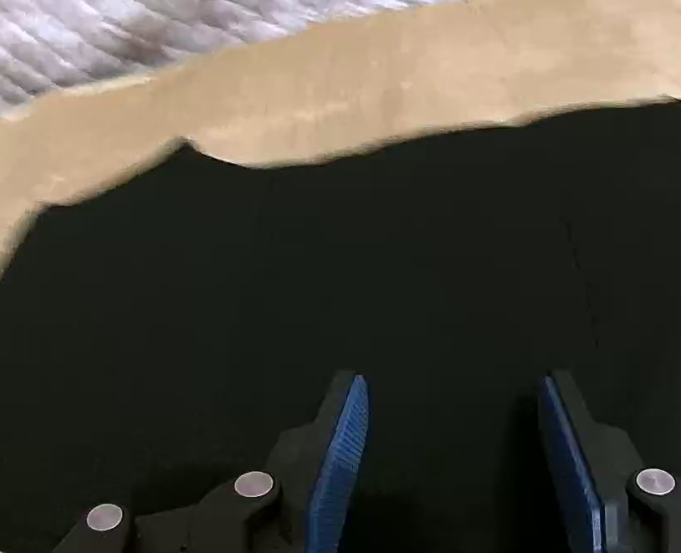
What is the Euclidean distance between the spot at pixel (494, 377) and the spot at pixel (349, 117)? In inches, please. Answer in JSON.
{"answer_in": 7.9}
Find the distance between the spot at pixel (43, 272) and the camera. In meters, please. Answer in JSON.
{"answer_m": 0.246}
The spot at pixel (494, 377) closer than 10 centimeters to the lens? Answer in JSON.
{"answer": false}
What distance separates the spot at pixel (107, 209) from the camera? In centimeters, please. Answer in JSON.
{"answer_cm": 26.9}
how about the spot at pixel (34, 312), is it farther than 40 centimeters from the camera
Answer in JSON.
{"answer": false}
